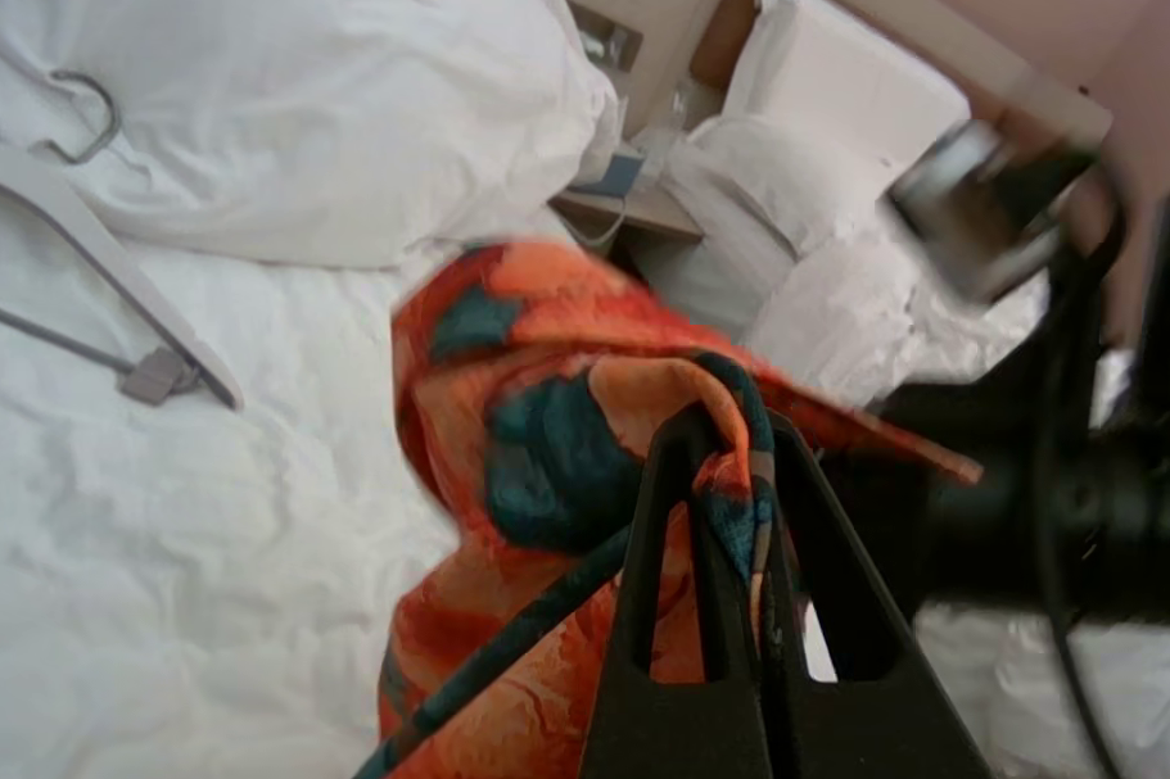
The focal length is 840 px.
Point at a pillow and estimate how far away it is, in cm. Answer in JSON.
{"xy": [811, 186], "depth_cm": 145.7}
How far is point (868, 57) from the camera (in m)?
1.80
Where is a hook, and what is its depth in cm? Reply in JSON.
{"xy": [63, 75], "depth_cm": 68.8}
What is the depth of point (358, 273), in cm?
87.5
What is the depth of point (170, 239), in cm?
74.4
